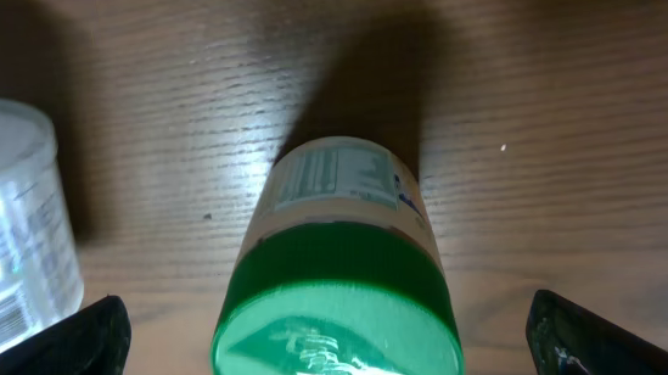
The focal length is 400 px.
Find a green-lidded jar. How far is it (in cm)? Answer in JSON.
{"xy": [337, 334], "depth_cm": 9.5}
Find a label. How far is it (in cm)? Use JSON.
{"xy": [340, 180], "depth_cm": 12.3}
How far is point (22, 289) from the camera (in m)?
0.140
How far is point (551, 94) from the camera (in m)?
0.145
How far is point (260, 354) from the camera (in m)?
0.100
